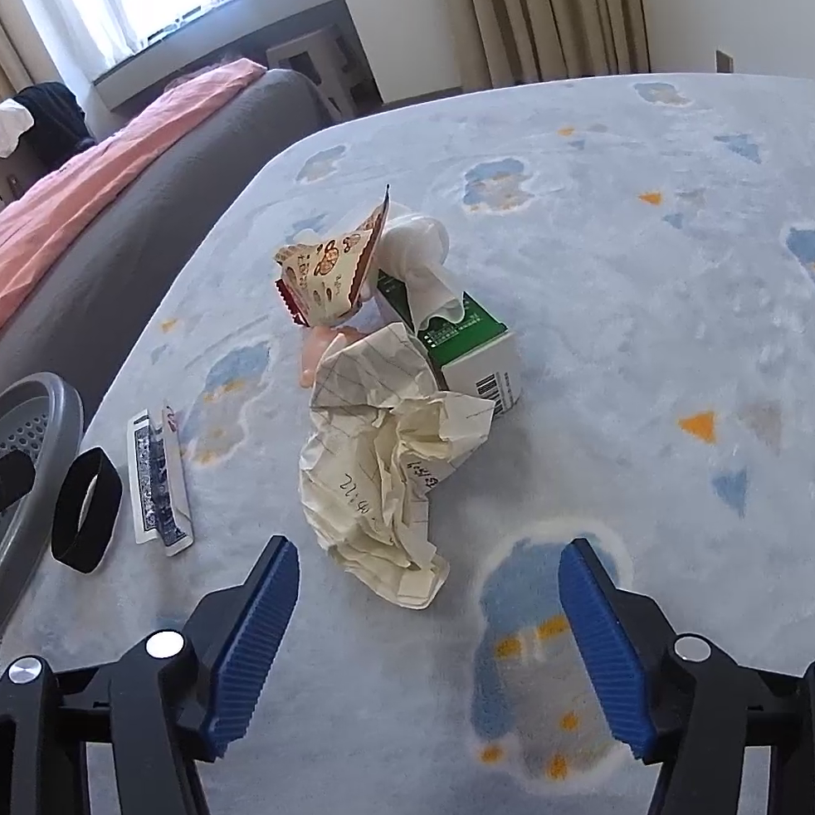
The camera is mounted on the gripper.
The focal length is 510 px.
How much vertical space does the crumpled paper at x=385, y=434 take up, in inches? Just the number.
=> 2.2
